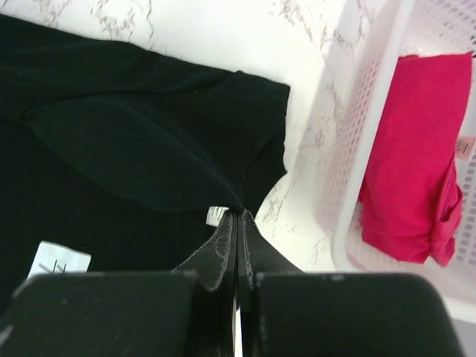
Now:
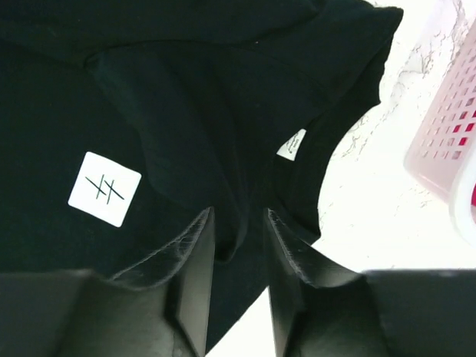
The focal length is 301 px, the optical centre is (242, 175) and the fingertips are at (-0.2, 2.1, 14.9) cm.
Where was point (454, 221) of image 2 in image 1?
[333, 257]
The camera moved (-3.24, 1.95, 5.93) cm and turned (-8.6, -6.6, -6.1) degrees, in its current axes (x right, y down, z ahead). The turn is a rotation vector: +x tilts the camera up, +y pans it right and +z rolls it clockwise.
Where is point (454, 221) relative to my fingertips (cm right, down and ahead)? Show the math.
Same point in image 1: (333, 257)
Lens distortion: small
Corrected for the turn = (333, 257) rotated by (8.6, 6.6, 6.1) degrees = (362, 223)
Shift in x = 362 - 454 = -92 px
Pixels from centre = 362 - 242 = 120 px
Depth = (focal length × move right - pixels from centre × move ahead) / shift = (301 × (-3.24) - 120 × 5.93) / (-92) = (-975.24 - 711.6) / (-92) = -1686.84 / (-92) = 18.3 cm
Right of the camera = (x - centre x) × depth / focal length = (454 - 242) × 18.3 / 301 = 12.9 cm
Down from the camera = (y - centre y) × depth / focal length = (221 - 175) × 18.3 / 301 = 2.8 cm
Offset = (right, down, depth) - fingertips = (12.9, 2.8, 18.3) - (-0.2, 2.1, 14.9) = (13.1, 0.7, 3.4) cm
Between the fingers? no
